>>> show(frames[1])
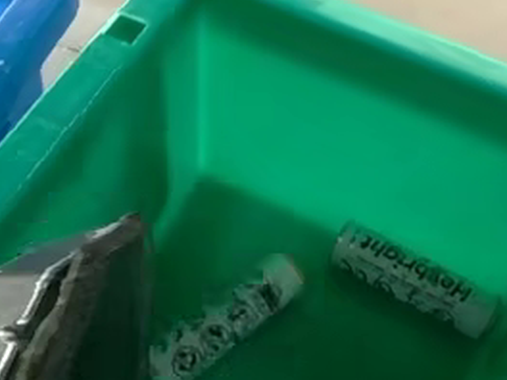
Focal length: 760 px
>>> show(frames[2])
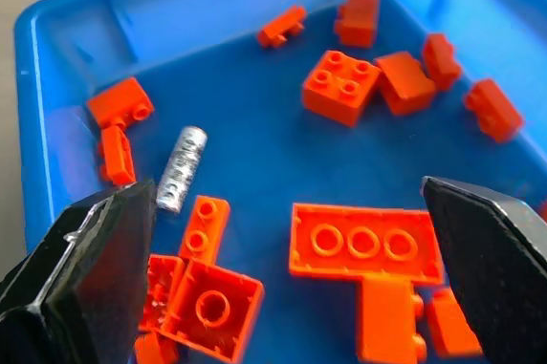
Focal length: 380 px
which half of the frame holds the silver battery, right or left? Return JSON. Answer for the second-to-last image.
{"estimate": "right"}

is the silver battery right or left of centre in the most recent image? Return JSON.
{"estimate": "left"}

